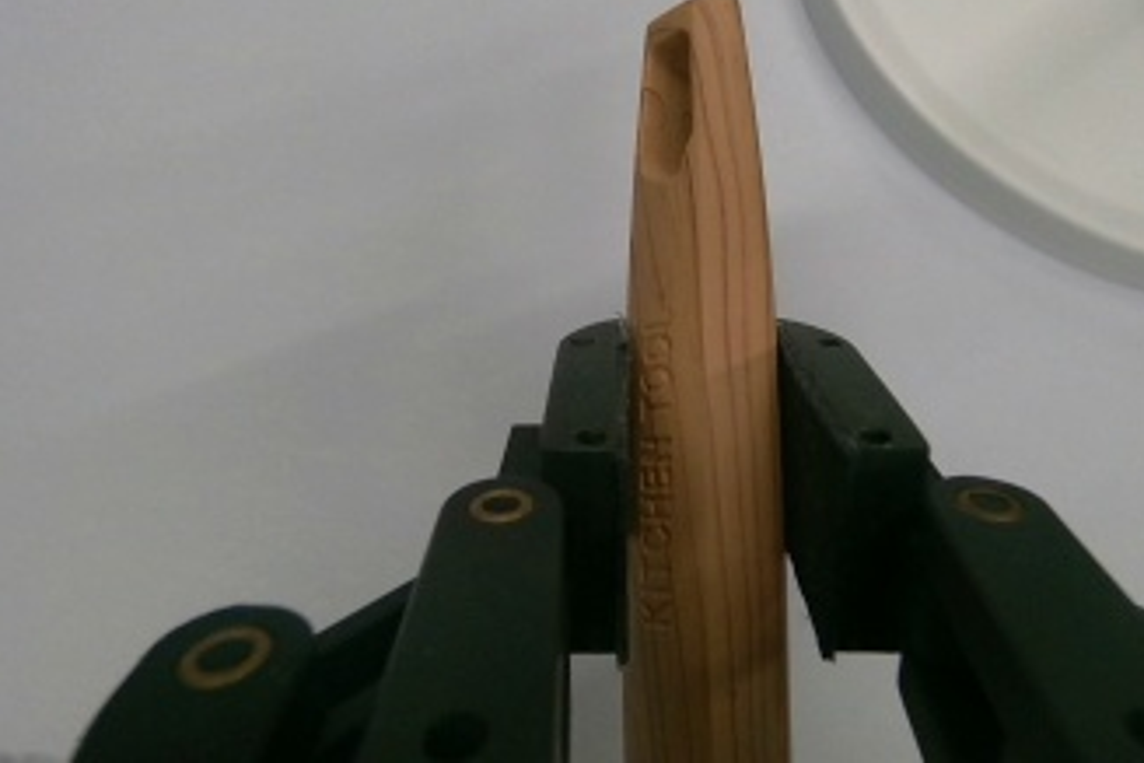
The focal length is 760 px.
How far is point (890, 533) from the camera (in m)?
0.076
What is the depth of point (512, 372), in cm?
15.9
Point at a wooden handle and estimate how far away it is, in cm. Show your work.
Position in the image: (704, 670)
Opposite edges: (635, 381), (775, 376)
Apparent size = √((775 - 635)² + (381 - 376)²) = 140 px
Real size ≈ 1.7 cm
Depth = focal length × real size / apparent size = 760 × 1.7 / 140 = 9.2 cm
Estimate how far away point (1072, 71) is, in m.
0.203
